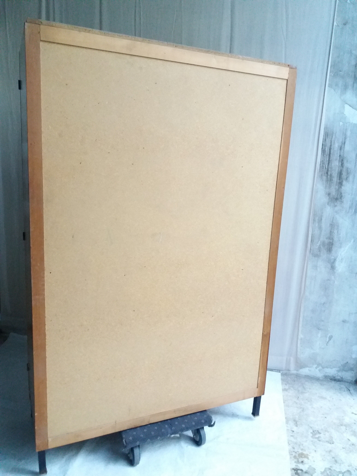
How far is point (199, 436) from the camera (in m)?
1.940
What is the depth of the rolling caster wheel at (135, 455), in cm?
181.4
